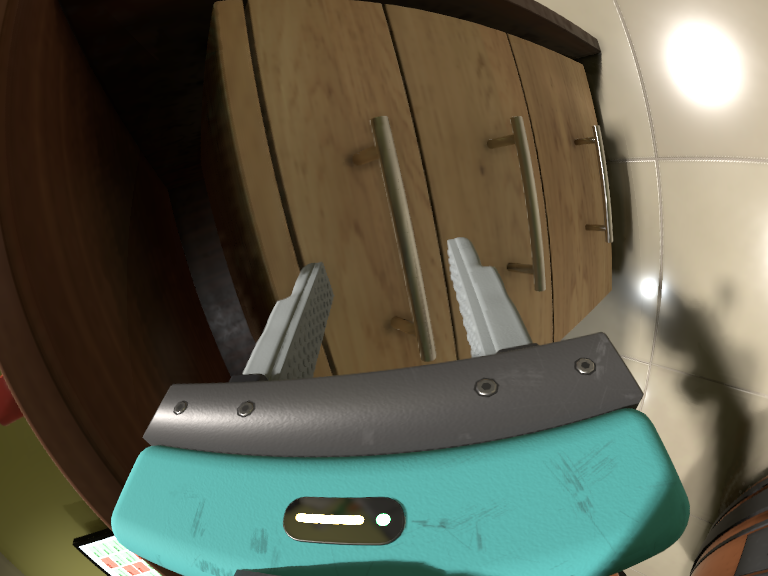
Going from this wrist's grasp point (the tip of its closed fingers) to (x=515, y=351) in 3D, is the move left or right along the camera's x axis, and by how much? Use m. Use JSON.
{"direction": "right", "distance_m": 0.025}

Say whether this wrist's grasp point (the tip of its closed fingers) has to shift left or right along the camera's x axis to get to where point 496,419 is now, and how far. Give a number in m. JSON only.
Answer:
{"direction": "right", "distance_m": 0.018}

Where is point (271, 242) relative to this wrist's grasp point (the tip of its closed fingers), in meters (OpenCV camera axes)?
(-0.074, -0.020, 0.048)

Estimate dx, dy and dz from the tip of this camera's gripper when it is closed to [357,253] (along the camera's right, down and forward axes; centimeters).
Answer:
(-2.1, -1.6, 8.2)

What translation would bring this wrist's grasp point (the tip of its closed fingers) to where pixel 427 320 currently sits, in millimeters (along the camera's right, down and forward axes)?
(28, 31, 68)

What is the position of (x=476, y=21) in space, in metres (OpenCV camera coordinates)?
(0.115, -0.330, 0.300)

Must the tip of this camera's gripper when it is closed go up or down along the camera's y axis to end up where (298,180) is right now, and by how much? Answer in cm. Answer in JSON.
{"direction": "up", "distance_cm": 6.2}

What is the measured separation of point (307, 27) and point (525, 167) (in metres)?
0.217

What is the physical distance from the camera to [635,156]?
42.3 centimetres

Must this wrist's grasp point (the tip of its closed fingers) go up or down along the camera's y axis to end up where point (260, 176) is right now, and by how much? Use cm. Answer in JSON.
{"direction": "up", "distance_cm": 6.2}

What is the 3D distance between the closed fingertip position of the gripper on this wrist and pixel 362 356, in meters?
0.116

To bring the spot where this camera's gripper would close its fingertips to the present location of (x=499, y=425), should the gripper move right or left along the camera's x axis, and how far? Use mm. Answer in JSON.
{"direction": "right", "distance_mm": 18}

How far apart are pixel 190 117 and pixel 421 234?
1.386ft

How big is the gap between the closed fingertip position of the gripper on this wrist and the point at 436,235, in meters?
0.135

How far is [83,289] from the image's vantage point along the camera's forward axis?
0.129m

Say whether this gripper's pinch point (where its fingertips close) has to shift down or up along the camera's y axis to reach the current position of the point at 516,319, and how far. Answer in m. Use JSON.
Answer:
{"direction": "down", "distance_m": 0.018}

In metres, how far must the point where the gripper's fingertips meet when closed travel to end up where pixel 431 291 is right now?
0.130

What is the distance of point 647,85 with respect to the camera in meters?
0.345

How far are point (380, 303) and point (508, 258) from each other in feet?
0.520

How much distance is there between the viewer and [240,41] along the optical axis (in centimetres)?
16.3
